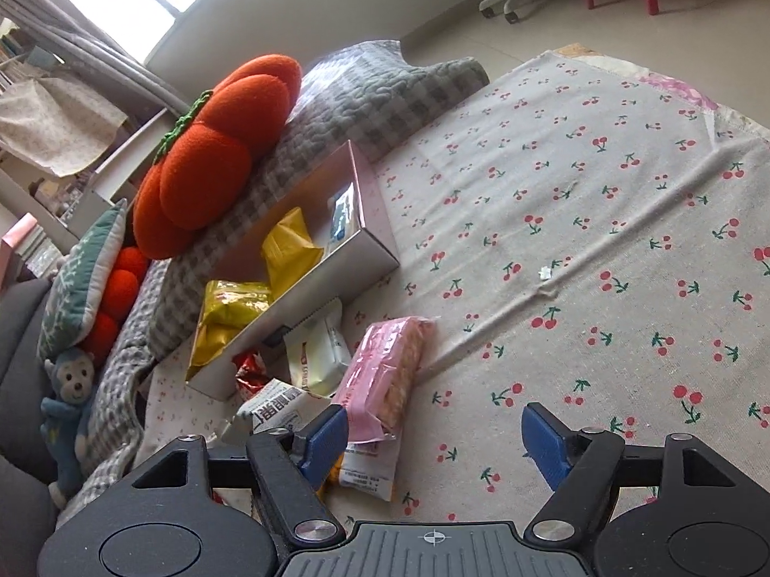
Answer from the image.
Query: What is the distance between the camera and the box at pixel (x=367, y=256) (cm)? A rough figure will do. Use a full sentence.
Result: The box at pixel (x=367, y=256) appears at a camera distance of 30 cm.
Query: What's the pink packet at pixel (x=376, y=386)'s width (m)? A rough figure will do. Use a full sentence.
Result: The pink packet at pixel (x=376, y=386) is roughly 0.04 m across.
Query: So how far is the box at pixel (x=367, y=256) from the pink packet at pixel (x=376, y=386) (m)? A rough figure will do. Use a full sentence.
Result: The distance of the box at pixel (x=367, y=256) from the pink packet at pixel (x=376, y=386) is about 0.12 m.
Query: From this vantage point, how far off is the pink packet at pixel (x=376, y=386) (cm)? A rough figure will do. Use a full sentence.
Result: The estimated depth of the pink packet at pixel (x=376, y=386) from the camera is 21 cm.
